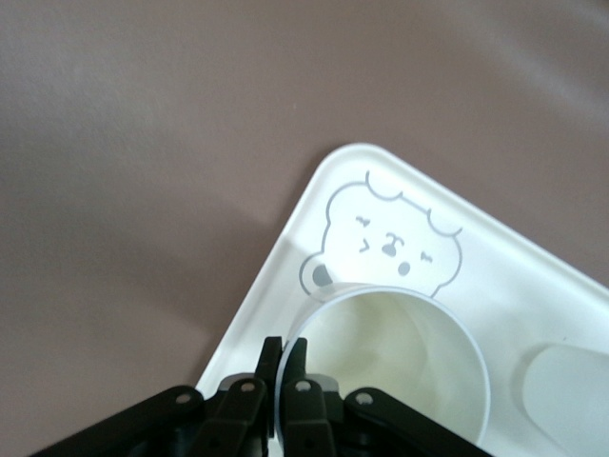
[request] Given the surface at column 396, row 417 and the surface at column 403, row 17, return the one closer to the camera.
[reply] the surface at column 396, row 417
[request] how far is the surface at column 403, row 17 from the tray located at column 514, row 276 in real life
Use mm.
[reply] 193 mm
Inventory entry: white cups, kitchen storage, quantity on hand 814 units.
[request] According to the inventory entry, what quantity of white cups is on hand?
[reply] 814 units
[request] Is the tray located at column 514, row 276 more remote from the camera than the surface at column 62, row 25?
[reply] yes
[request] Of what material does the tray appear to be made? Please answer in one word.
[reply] Plastic
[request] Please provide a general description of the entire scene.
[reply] A black gripper holds the rim of a white cup over a white tray with rounded corners. The tray is decorated with a grey line drawing of a cartoon animal face, and another pale object is partly visible at the right edge. The tray rests on a plain brownish surface.
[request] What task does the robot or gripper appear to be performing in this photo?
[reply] The gripper appears to be grasping the rim of a white cup, either to lift it from the tray or to set it down there.
